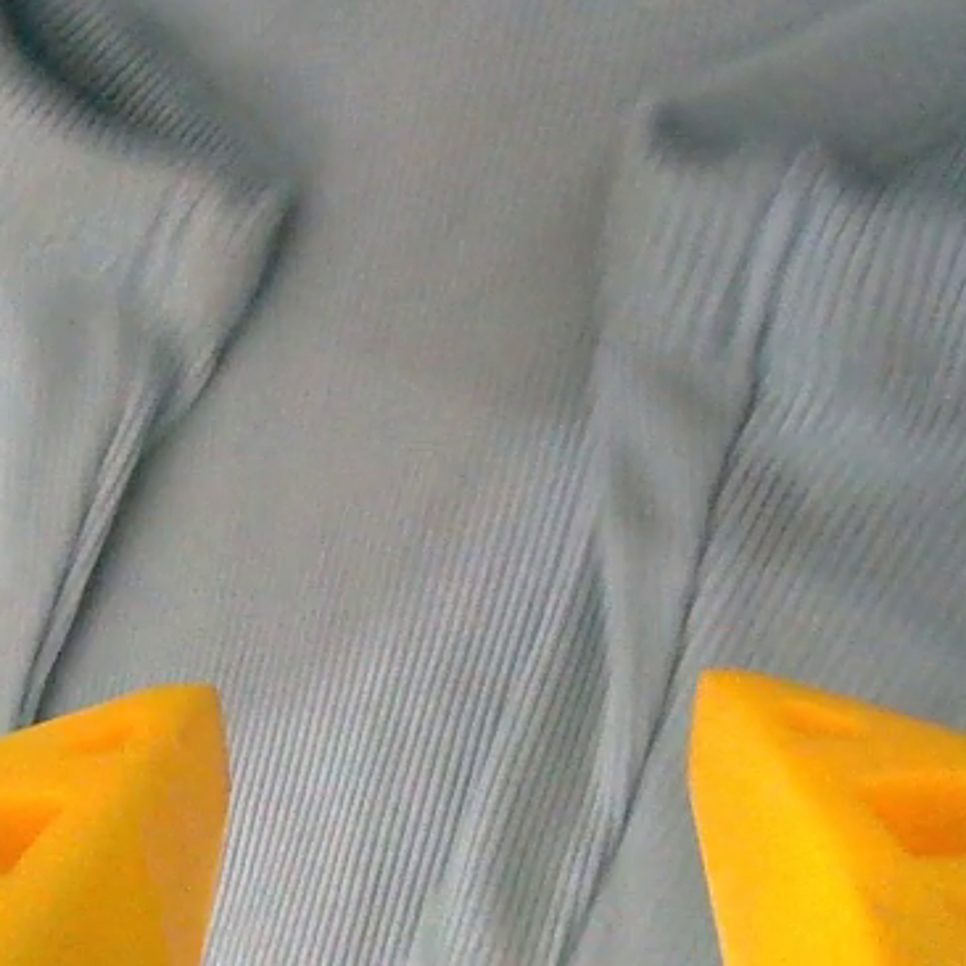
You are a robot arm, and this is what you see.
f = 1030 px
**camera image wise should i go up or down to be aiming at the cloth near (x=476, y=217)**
up

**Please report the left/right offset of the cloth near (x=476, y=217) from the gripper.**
right: 0.3 centimeters

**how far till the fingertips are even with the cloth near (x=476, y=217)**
5.7 centimeters

